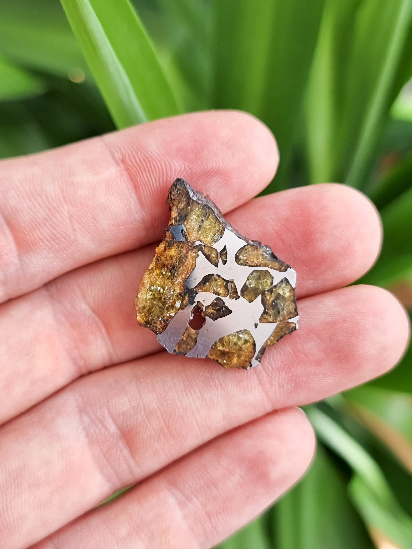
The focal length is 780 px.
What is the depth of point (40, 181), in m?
0.153
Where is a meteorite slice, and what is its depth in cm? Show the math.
Location: (213, 285)
Edge pixels: (168, 195), (261, 358)
Apparent size = √((261 - 168)² + (358 - 195)²) = 188 px
Real size ≈ 3.7 cm
Depth = focal length · real size / apparent size = 780 · 3.7 / 188 = 15.4 cm
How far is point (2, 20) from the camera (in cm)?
16.6
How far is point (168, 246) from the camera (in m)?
0.152
